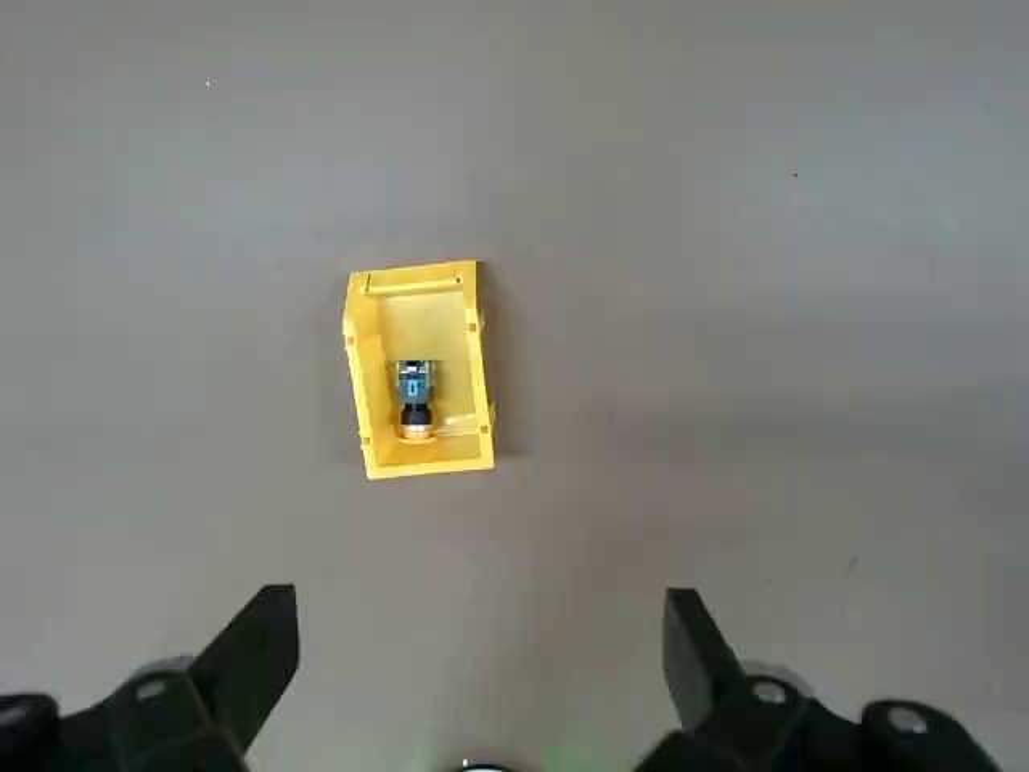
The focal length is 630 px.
open gripper how much for the yellow bin (mm)? Use a full sentence.
=> The estimated width of the yellow bin is 110 mm.
Give me the longest visible dimension of the yellow bin. Give it in mm. Use a full sentence.
=> The true length of the yellow bin, not its pixel size, is 183 mm.
depth from camera for the yellow bin
Give it in mm. Use a full sentence.
=> The range from the camera to the yellow bin is 583 mm.
